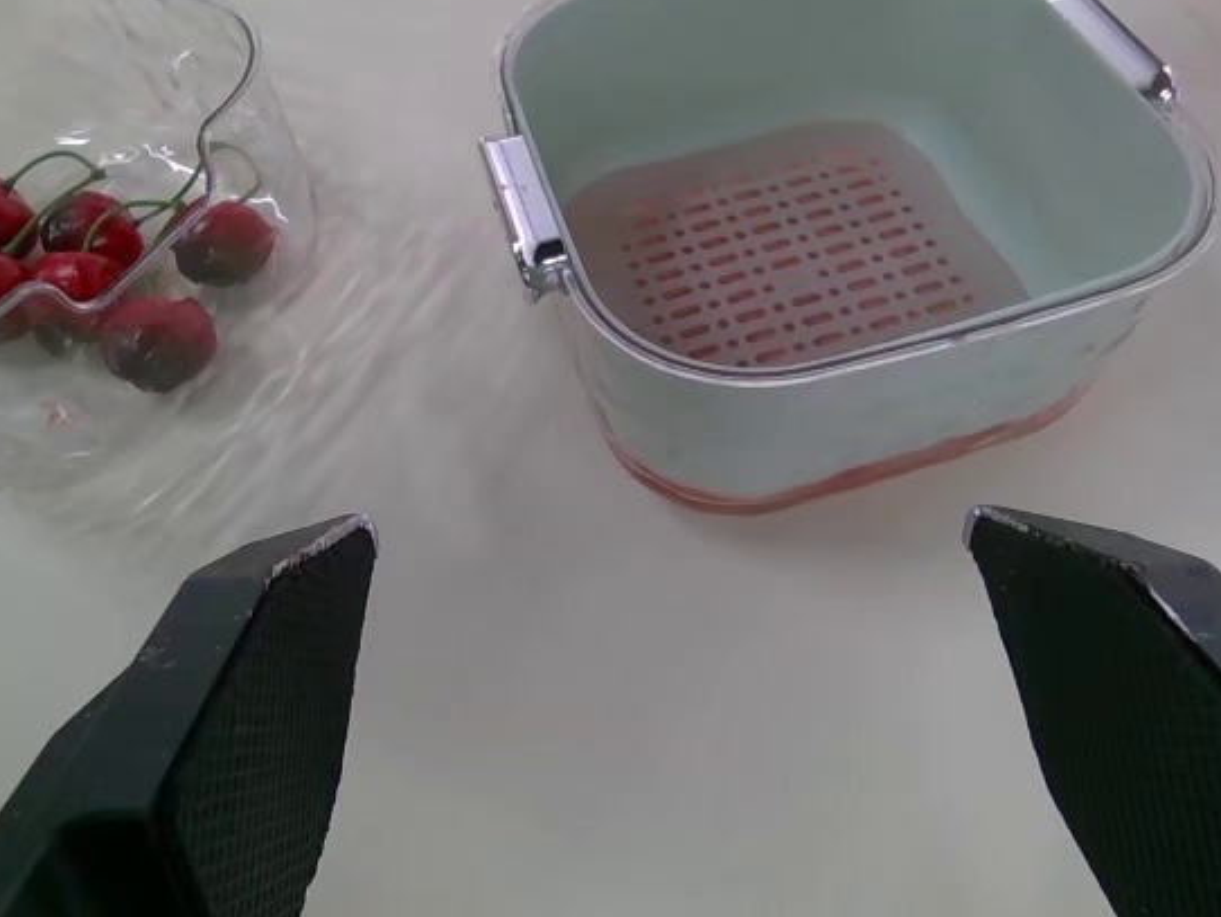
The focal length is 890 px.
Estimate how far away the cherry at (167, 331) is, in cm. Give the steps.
True span: about 3.2 cm
Opposite edges: (122, 378), (196, 303)
Span in the image = sqrt((196 - 122)^2 + (378 - 303)^2) = 105 px
Depth = focal length * true span / span in the image = 890 * 3.2 / 105 = 27.1 cm
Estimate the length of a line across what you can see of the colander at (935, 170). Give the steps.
True span: about 15.6 cm
Opposite edges: (528, 291), (1177, 100)
Span in the image = sqrt((1177 - 528)^2 + (291 - 100)^2) = 677 px
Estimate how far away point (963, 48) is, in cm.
25.3
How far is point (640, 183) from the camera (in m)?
0.291
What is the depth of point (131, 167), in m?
0.330
